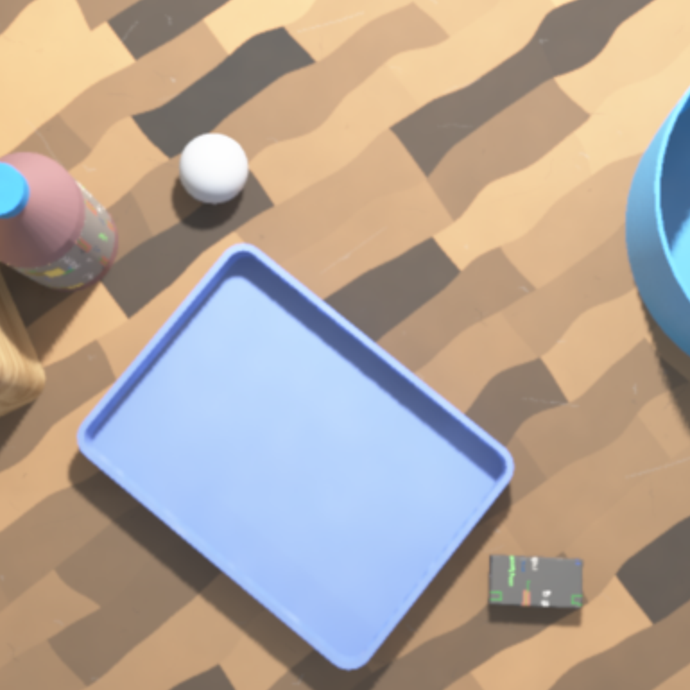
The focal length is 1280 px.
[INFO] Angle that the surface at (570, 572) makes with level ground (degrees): 0
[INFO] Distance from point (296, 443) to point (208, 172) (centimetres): 19
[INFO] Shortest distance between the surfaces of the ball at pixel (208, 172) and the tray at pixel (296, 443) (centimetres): 3
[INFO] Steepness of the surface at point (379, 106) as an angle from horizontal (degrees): 0
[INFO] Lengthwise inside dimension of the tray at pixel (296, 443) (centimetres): 23
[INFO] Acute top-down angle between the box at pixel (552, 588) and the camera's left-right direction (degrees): 3
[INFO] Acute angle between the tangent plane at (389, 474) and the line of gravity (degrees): 90
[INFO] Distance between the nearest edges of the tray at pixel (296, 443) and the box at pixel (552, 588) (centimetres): 2
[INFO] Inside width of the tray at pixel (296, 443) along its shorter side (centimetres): 17
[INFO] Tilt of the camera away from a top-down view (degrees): 6
